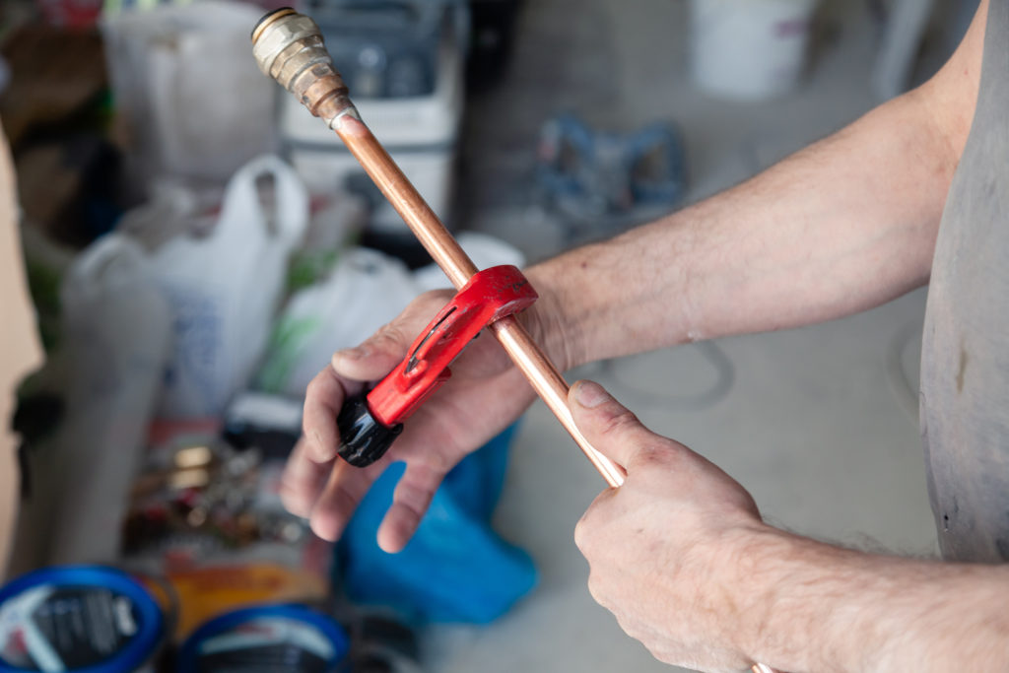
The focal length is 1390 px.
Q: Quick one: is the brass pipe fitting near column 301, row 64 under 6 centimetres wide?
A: yes
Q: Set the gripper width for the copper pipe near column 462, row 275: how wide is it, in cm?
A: around 1.3 centimetres
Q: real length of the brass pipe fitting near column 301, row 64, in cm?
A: around 7.3 centimetres
